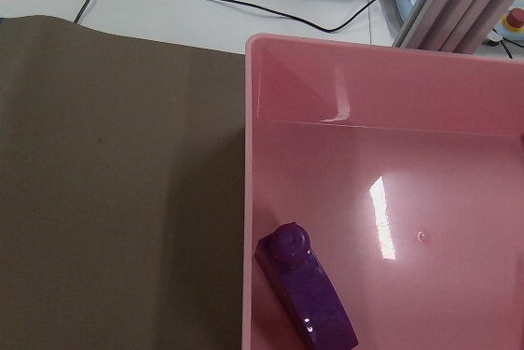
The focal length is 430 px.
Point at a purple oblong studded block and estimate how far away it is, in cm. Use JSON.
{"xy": [301, 284], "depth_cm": 29.4}
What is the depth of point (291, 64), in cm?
34.0
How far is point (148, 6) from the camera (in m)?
0.584
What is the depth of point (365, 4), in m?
0.668
